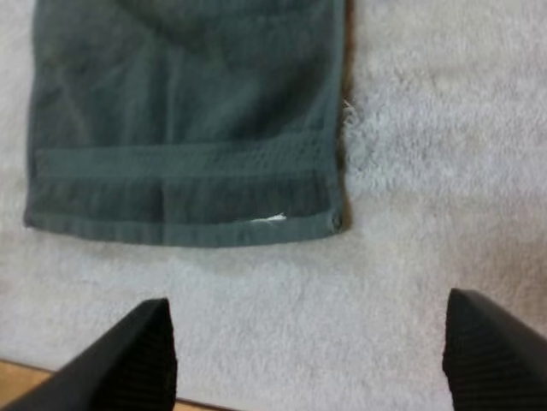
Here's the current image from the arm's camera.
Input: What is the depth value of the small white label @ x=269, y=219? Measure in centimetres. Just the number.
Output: 34
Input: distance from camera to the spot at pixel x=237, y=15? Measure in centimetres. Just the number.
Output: 36
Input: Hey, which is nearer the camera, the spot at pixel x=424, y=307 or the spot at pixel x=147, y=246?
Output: spot at pixel x=424, y=307
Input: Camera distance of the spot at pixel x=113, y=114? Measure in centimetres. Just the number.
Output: 41
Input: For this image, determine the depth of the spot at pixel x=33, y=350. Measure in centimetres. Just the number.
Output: 44
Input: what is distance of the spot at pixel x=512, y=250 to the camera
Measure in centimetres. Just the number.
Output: 27
